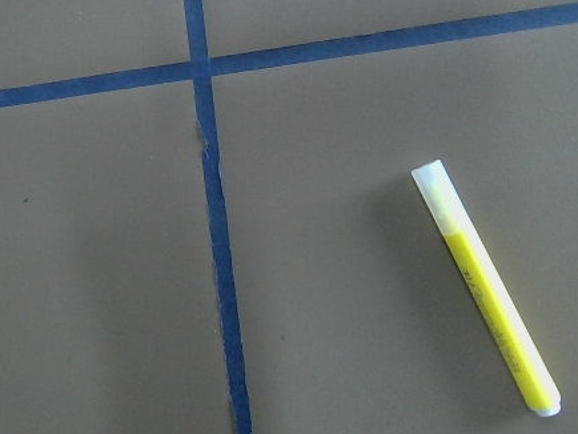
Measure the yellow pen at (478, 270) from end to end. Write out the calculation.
Physical span ≈ 13.2 cm
Edges: (426, 165), (550, 414)
Apparent span = √((550 - 426)² + (414 - 165)²) = 278 px
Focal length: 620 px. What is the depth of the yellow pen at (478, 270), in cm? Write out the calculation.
Distance from the camera = focal length × physical span / apparent span = 620 × 13.2 / 278 = 29.4 cm
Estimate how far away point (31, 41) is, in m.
0.35
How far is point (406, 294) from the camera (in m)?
0.32
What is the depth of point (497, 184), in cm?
31.1
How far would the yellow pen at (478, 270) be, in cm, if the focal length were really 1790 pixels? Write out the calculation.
Distance from the camera = focal length × physical span / apparent span = 1790 × 13.2 / 278 = 85.0 cm
